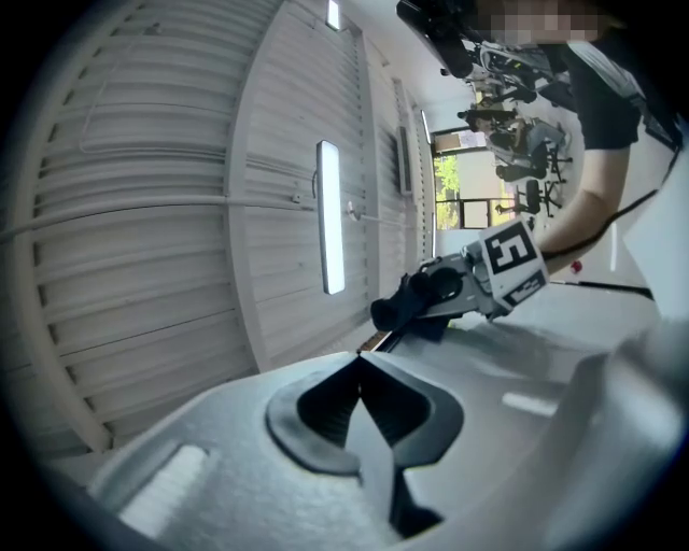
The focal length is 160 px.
If you measured from the camera, how much farther would the spot at pixel column 435, row 174 be than the spot at pixel column 391, row 181?
(A) 0.75 m
(B) 1.63 m
Answer: B
If you measured from the camera, how much farther would the spot at pixel column 462, row 150 be than the spot at pixel column 399, row 202?
(A) 0.65 m
(B) 0.19 m
(C) 0.35 m
Answer: A
If you measured from the camera, how much farther would the spot at pixel column 363, row 198 be than the spot at pixel column 491, row 282?
(A) 1.14 m
(B) 1.85 m
(C) 4.84 m
(D) 2.99 m
Answer: B
